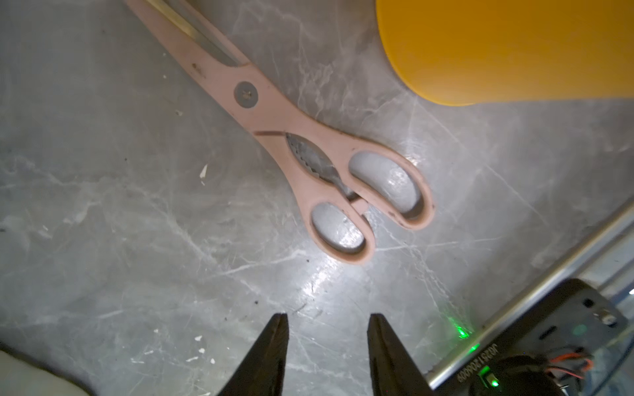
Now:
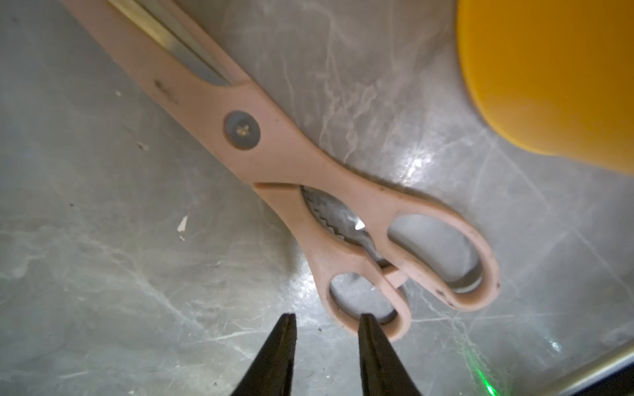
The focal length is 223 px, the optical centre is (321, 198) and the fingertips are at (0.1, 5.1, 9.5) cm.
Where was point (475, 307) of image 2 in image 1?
[421, 226]
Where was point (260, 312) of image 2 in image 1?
[261, 246]
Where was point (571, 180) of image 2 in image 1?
[474, 126]
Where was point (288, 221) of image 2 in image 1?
[278, 160]
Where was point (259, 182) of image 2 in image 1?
[258, 131]
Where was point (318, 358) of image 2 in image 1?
[309, 289]
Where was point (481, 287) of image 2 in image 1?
[423, 209]
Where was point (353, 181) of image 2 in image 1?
[321, 129]
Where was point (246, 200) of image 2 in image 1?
[249, 150]
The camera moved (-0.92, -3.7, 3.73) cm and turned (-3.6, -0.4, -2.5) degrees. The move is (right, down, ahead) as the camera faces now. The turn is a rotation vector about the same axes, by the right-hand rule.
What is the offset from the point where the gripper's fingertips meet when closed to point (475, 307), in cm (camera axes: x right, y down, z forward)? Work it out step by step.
Match in image 1: (421, 226)
Lens distortion: small
Corrected for the turn = (421, 226) rotated by (3.6, 0.4, 2.5) degrees = (421, 216)
Disparity in y = 216 - 307 = -91 px
Pixels from centre = 216 - 198 = 18 px
Depth = (focal length · move down - pixels from centre · move ahead) / disparity = (223 · (-3.7) - 18 · 3.73) / (-91) = (-825.1 - 67.14) / (-91) = -892.24 / (-91) = 9.8 cm
Right of the camera ≈ 6.8 cm
Down from the camera ≈ 4.5 cm
Offset = (right, down, depth) - fingertips = (6.8, 4.5, 9.8) - (0.1, 5.1, 9.5) = (6.7, -0.6, 0.3) cm
If I closed now, would that point be between the fingertips? no
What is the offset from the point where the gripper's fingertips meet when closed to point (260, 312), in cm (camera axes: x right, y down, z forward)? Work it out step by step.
Match in image 1: (261, 246)
Lens distortion: small
Corrected for the turn = (261, 246) rotated by (3.6, 0.4, 2.5) degrees = (262, 229)
Disparity in y = 229 - 312 = -83 px
Pixels from centre = 229 - 198 = 31 px
Depth = (focal length · move down - pixels from centre · move ahead) / disparity = (223 · (-3.7) - 31 · 3.73) / (-83) = (-825.1 - 115.63) / (-83) = -940.73 / (-83) = 11.3 cm
Right of the camera ≈ -3.1 cm
Down from the camera ≈ 5.4 cm
Offset = (right, down, depth) - fingertips = (-3.1, 5.4, 11.3) - (0.1, 5.1, 9.5) = (-3.2, 0.3, 1.8) cm
If I closed now, would that point be between the fingertips? maybe
